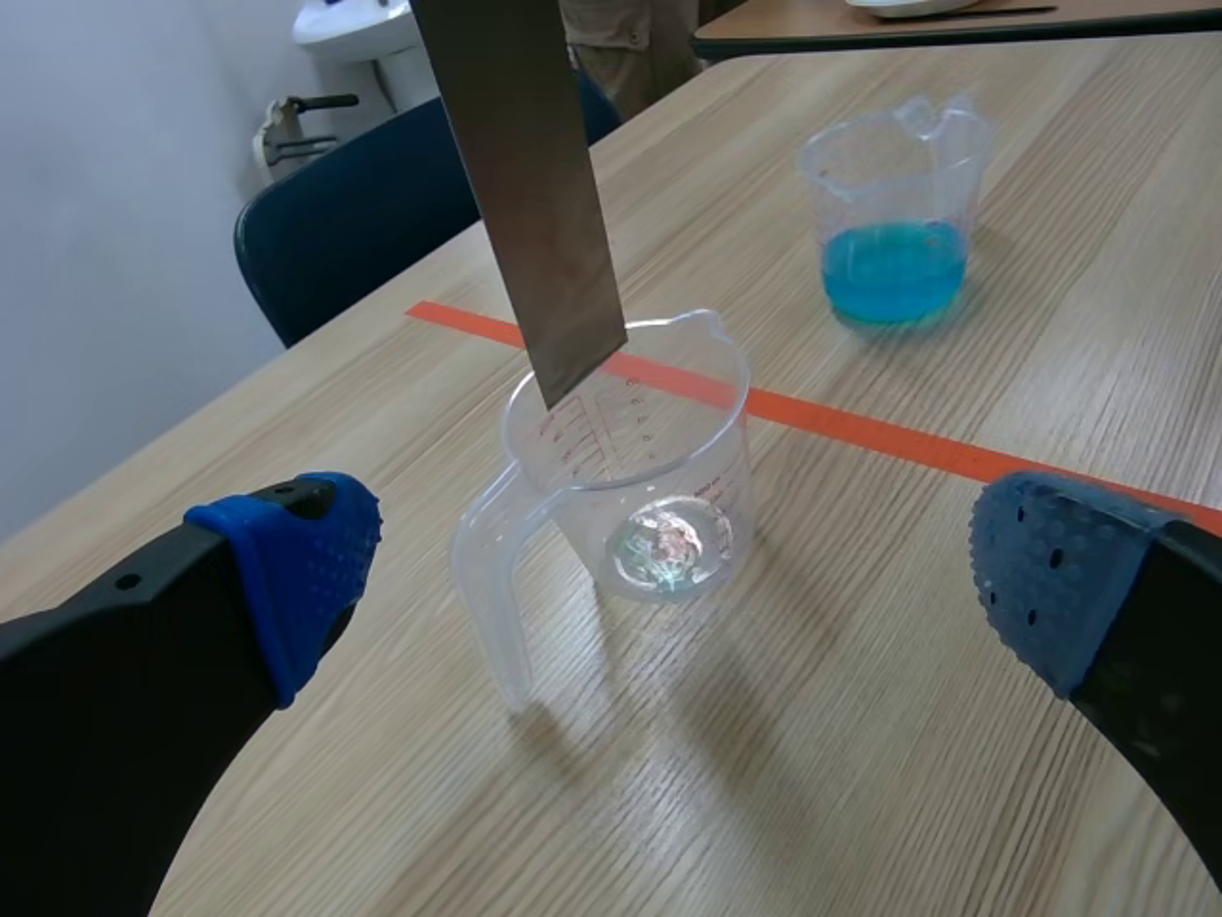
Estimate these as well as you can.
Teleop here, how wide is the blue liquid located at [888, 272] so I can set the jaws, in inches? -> 2.9 in
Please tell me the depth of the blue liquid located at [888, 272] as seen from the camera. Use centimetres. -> 38.5 cm
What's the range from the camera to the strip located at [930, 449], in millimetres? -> 335 mm
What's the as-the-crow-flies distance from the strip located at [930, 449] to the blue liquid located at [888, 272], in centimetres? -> 10.6 cm
